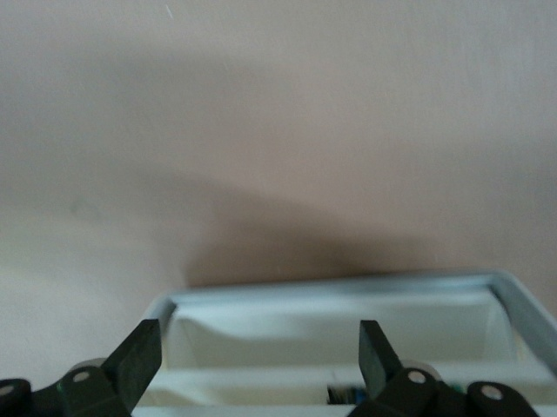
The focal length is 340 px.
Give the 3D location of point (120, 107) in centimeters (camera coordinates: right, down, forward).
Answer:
(-11.4, -7.5, 23.9)

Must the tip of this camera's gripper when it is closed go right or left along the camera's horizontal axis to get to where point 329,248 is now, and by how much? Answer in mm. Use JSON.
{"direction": "right", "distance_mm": 48}

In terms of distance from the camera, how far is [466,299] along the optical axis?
0.24 metres

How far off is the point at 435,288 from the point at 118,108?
26.5cm

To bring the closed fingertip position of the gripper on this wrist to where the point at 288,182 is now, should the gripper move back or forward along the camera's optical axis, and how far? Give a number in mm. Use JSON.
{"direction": "forward", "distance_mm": 81}

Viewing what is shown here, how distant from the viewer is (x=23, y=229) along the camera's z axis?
30.1cm

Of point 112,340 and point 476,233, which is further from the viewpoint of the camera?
point 112,340

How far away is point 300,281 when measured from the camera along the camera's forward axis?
0.926 feet

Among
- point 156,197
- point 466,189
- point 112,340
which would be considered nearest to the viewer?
point 466,189

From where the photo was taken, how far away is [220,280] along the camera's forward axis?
29.4 centimetres

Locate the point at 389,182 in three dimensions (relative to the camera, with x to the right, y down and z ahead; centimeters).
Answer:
(7.5, -2.1, 23.5)

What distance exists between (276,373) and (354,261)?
10.3 centimetres

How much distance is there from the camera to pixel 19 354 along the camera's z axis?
381 millimetres

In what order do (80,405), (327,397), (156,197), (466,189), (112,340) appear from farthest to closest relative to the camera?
(112,340)
(156,197)
(466,189)
(327,397)
(80,405)

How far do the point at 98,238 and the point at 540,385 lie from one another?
329 mm

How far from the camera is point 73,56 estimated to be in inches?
8.96

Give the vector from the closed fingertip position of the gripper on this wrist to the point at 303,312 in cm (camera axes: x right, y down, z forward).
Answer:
(2.8, 1.7, 10.1)

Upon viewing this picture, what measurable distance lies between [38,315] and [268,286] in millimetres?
254

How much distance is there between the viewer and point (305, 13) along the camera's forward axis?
198mm

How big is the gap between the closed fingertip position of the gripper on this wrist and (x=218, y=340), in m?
0.14

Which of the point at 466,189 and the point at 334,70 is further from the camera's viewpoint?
the point at 466,189

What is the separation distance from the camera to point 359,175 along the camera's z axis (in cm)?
23.6

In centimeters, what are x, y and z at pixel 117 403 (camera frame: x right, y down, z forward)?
(-4.3, 5.0, 8.7)

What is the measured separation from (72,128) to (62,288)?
0.17 meters

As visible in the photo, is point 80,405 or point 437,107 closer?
point 80,405

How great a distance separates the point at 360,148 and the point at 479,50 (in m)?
0.09

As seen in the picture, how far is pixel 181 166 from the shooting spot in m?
0.25
